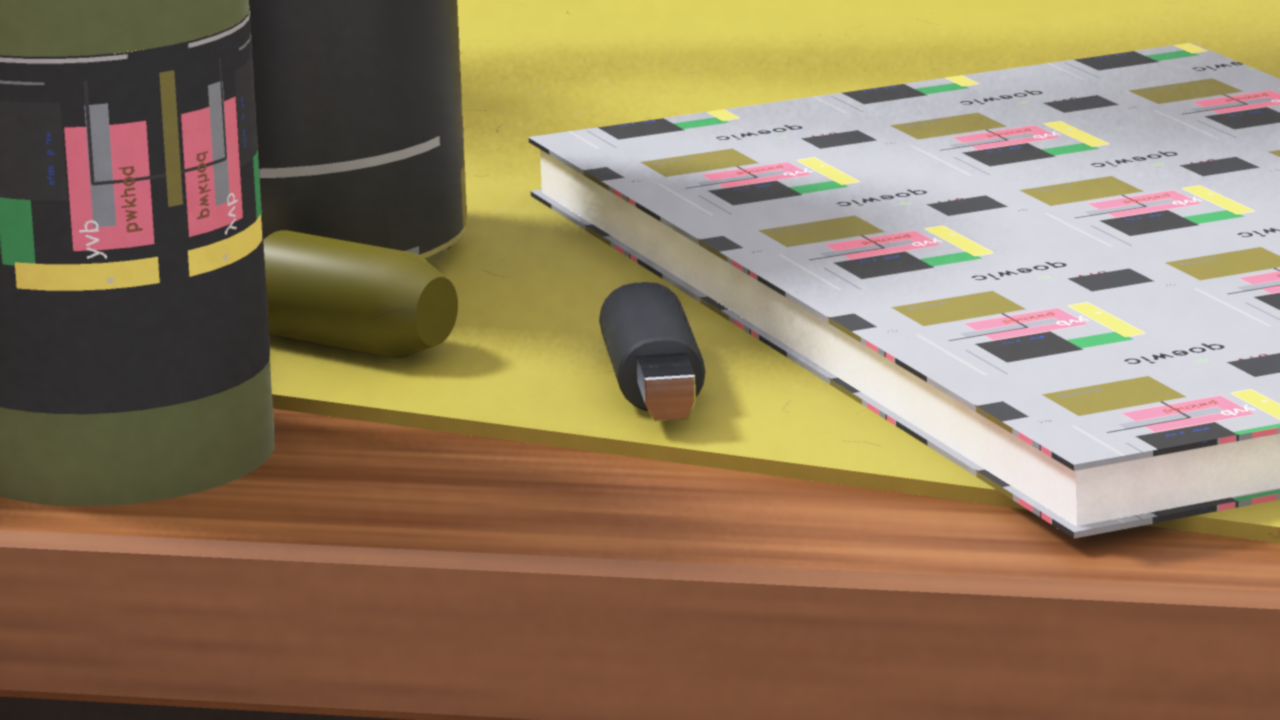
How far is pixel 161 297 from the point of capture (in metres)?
0.67

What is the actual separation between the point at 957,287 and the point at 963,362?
40 millimetres

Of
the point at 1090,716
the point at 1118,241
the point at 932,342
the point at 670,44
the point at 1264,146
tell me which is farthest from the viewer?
the point at 670,44

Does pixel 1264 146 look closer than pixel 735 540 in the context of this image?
No

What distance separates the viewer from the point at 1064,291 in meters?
0.72

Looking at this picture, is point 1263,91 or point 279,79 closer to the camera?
point 279,79

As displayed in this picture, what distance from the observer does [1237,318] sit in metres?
0.71

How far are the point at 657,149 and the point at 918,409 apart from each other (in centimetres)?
13.8

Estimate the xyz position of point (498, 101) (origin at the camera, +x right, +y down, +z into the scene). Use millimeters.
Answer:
(-29, -53, 897)

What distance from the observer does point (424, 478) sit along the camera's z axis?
2.253 ft

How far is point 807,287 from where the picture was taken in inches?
28.70

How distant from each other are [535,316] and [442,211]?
0.04m

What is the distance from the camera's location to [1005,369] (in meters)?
0.69

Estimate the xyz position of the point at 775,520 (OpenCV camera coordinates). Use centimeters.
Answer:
(2.0, 2.4, 66.4)

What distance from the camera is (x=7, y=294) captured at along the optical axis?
2.204 ft

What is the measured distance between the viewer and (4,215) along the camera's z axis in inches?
26.28

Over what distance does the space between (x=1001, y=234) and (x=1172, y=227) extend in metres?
0.03

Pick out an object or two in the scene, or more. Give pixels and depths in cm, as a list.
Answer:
- plug [652,350]: 70.2 cm
